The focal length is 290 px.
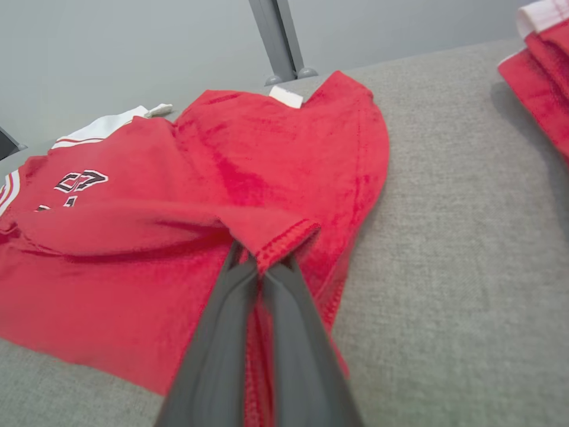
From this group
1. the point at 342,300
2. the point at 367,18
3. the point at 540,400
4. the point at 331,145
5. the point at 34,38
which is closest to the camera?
the point at 540,400

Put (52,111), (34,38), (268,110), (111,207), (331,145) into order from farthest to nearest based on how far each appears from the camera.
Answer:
(52,111)
(34,38)
(268,110)
(331,145)
(111,207)

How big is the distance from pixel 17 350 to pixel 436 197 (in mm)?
237

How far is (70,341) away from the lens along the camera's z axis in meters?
0.14

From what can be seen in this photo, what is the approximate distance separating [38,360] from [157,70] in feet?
2.18

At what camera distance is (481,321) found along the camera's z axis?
102mm

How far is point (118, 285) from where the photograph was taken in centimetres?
15.4

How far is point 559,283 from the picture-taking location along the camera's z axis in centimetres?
10.3

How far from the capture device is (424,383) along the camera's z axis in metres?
0.10

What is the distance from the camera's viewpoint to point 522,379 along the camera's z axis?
0.09 m

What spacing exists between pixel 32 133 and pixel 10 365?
1.09m

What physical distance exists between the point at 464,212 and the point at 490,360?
0.06 metres

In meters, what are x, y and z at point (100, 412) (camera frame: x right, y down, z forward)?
(-0.078, 0.084, 0.115)

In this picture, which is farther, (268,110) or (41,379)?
(268,110)

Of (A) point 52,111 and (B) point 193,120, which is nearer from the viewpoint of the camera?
(B) point 193,120

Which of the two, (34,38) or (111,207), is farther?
(34,38)

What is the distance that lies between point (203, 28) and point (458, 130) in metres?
0.56

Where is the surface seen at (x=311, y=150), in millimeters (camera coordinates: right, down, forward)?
(16, -39, 180)

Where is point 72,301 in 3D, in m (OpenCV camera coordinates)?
(-0.119, 0.050, 0.154)

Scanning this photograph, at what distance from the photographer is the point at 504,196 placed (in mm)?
130

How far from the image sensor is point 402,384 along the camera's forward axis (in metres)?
0.10

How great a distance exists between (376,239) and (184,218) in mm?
88

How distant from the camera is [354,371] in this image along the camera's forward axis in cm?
10.2
